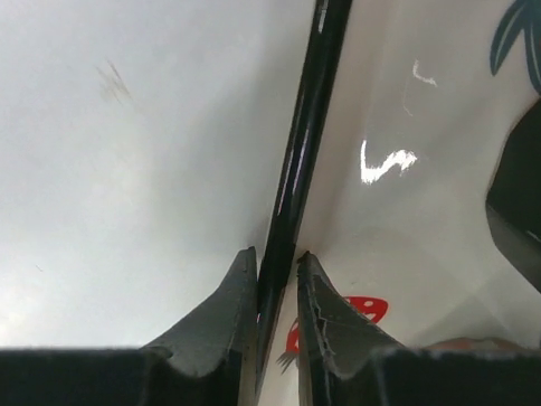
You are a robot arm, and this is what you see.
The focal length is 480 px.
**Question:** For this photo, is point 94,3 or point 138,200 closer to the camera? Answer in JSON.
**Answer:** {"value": "point 94,3"}

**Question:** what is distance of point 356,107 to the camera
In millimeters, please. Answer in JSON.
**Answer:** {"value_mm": 131}

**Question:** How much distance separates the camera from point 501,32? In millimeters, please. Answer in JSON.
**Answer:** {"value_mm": 126}

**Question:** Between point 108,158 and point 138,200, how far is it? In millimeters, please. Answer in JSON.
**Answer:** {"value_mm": 15}

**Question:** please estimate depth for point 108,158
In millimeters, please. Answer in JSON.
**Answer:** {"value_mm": 130}

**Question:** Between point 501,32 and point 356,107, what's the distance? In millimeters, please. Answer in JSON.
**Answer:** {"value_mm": 43}

